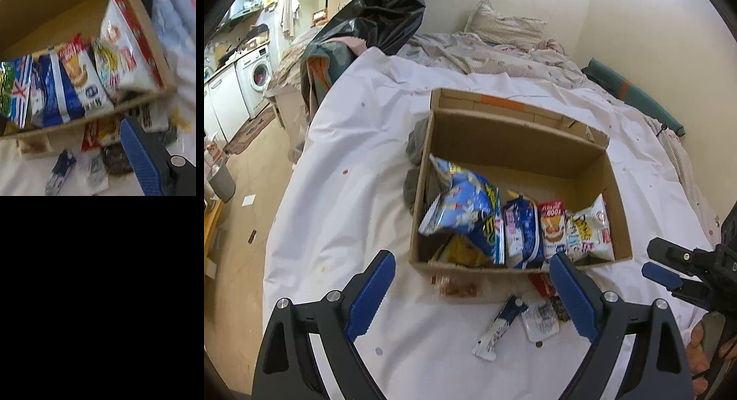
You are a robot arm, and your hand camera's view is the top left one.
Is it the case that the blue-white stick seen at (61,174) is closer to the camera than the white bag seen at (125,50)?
No

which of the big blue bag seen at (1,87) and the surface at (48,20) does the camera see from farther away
The surface at (48,20)

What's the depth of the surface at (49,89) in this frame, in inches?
10.2 inches

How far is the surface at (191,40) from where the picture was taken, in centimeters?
22.6 centimeters

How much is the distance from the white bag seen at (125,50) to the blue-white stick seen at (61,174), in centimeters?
17.8 centimeters

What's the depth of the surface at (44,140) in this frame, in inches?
11.8 inches

